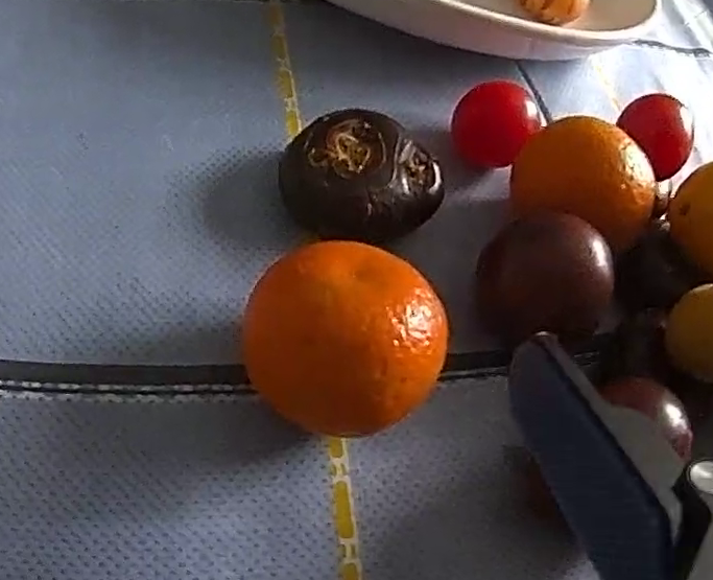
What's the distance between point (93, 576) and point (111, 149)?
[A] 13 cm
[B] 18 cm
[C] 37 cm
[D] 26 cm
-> A
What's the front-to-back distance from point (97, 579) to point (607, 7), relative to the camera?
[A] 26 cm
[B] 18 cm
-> B
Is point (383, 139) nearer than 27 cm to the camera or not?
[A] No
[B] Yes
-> B
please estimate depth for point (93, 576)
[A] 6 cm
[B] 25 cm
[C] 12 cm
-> C
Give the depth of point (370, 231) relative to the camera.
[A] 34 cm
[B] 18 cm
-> B
